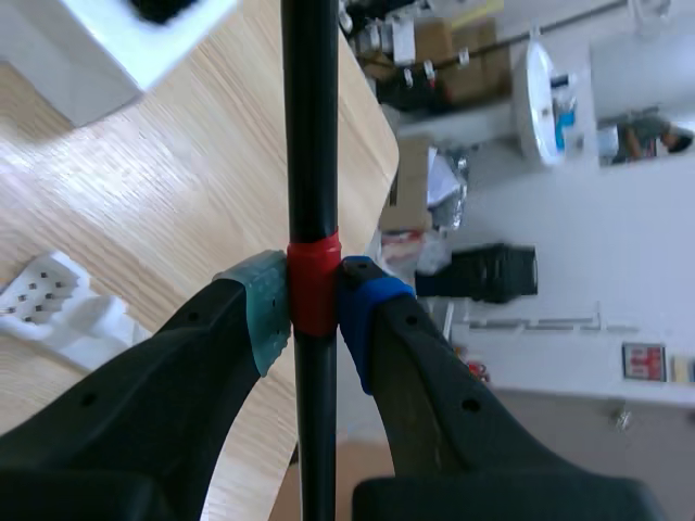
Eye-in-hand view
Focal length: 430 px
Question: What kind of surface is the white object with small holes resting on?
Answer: It is resting on a light wood-grain tabletop.

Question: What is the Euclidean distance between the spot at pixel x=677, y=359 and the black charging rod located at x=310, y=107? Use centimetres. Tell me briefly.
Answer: That's roughly 260.8cm.

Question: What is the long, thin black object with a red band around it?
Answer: A black rod.

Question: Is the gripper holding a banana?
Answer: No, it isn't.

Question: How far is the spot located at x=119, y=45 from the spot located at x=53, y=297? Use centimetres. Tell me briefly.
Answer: roughly 14.2cm

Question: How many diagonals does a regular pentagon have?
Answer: A regular pentagon has five diagonals.

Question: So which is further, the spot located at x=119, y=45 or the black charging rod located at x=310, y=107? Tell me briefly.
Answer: the spot located at x=119, y=45

